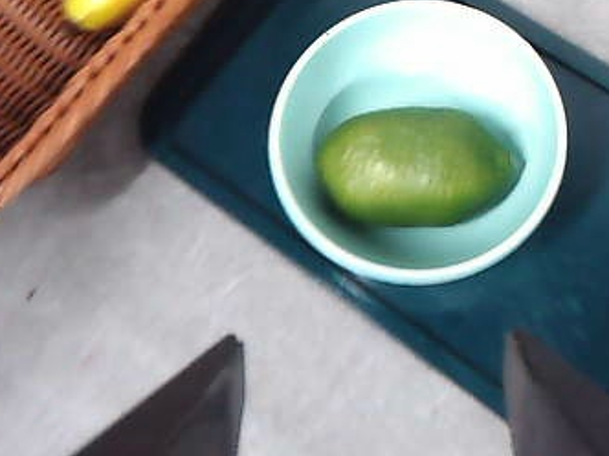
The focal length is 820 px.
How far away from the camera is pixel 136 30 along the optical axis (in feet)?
1.164

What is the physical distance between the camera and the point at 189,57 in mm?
414

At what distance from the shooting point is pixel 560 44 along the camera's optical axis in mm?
382

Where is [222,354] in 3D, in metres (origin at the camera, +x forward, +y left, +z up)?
(0.117, 0.011, -0.017)

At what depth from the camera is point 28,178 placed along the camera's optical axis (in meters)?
0.355

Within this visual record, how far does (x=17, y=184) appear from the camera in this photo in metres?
0.355

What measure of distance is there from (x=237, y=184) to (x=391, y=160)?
3.74 inches

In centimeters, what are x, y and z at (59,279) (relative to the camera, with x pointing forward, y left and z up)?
(41.0, 11.6, -2.4)

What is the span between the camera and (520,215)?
0.331m

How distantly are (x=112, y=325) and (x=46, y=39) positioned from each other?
0.149 meters

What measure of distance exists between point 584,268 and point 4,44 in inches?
12.01

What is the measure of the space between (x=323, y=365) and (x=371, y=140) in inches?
4.28

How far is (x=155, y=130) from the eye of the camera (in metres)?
0.410

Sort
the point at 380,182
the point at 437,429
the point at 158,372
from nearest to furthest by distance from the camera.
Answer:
the point at 380,182
the point at 437,429
the point at 158,372

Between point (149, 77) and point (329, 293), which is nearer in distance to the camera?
point (329, 293)

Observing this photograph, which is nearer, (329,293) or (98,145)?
(329,293)

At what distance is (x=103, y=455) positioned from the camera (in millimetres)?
91

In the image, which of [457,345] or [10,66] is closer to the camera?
[457,345]

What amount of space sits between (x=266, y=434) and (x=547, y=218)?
159mm

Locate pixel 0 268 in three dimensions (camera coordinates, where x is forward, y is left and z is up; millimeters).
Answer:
(416, 145, -19)

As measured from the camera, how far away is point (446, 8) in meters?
0.338

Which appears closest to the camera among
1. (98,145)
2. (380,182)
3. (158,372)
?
(380,182)

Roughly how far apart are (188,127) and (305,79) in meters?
0.085
